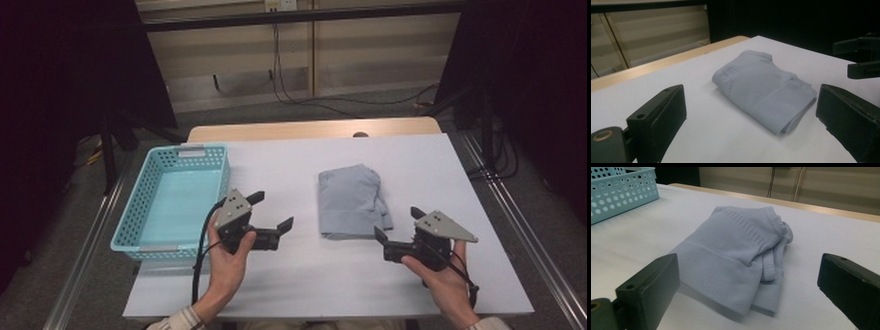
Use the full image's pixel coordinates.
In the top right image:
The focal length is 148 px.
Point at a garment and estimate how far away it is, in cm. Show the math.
Pixel: (763, 89)
Edge pixels: (730, 62), (801, 116)
Span in the image = sqrt((801 - 730)^2 + (116 - 62)^2) = 89 px
Physical span: about 16.5 cm
Distance = focal length * physical span / span in the image = 148 * 16.5 / 89 = 27.4 cm
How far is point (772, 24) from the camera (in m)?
1.102
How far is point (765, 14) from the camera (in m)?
1.126
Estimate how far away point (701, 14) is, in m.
1.627
